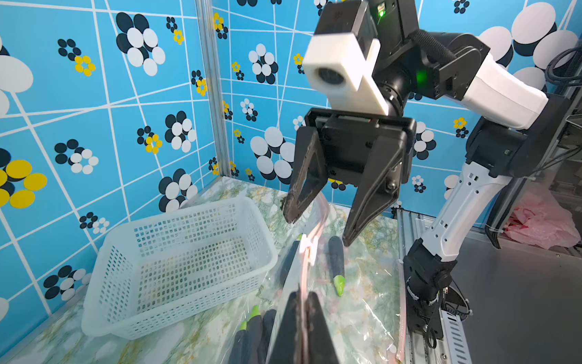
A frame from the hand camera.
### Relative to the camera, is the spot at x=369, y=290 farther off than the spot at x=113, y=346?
yes

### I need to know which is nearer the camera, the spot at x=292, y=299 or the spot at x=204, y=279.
spot at x=292, y=299

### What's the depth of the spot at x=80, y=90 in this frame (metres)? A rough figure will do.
0.50

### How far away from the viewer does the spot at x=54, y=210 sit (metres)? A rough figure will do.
0.51

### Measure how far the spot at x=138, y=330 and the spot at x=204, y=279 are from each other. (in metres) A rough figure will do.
0.16

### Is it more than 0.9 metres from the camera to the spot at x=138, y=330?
no

